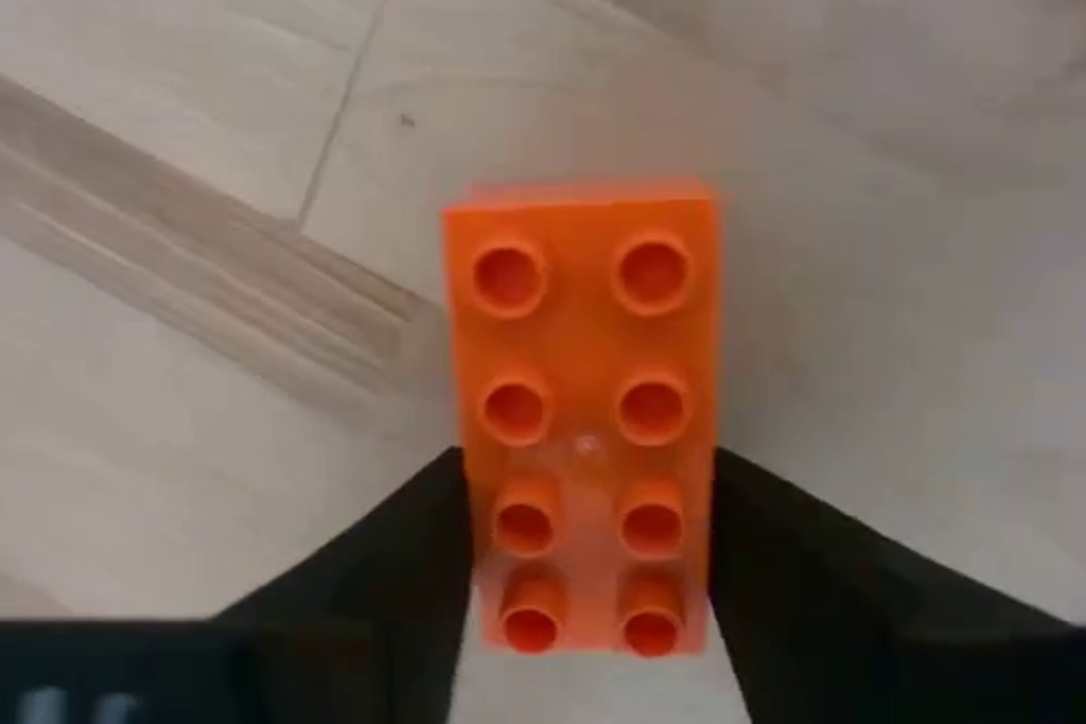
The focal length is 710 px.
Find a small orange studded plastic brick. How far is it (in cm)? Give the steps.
Pixel: (582, 262)
Endpoints: (461, 421), (714, 421)
Span in pixels = 714 - 461 = 253 px
Real span ≈ 3.1 cm
Depth = focal length × real span / span in pixels = 710 × 3.1 / 253 = 8.7 cm
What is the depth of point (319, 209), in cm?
10.1
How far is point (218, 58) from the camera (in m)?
0.096
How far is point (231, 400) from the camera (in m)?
0.113
